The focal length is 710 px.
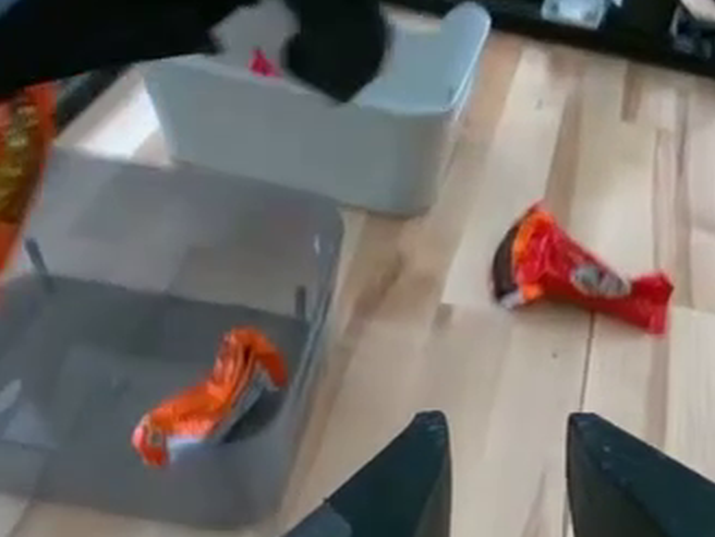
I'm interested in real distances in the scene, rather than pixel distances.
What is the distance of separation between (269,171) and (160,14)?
0.218m

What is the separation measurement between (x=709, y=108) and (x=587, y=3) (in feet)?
0.479

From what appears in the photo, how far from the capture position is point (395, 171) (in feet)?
1.354

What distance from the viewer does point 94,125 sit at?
19.60 inches

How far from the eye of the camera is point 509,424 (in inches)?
13.28

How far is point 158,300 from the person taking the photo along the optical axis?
39.0 centimetres

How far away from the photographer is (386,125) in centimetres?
38.9

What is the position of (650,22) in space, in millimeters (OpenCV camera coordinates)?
(246, -206, 578)

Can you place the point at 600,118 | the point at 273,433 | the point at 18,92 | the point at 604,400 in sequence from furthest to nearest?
the point at 600,118, the point at 604,400, the point at 273,433, the point at 18,92

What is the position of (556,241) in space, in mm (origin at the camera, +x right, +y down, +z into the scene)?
(113, -15, 389)

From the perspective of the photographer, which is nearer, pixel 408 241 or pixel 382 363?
pixel 382 363

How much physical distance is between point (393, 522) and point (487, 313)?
328 mm

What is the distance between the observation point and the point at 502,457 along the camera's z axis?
32.5cm

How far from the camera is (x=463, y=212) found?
44.7 cm

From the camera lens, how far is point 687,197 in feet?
1.527

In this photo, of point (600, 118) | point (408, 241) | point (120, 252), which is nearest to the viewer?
point (120, 252)

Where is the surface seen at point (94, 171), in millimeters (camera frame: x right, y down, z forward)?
(-119, -44, 345)

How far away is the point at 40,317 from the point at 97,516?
119 mm

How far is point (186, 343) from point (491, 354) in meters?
0.157

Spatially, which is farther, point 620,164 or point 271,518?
point 620,164

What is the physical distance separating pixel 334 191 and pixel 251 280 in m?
0.094

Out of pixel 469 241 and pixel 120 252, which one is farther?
pixel 469 241

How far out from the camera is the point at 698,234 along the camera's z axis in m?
0.438
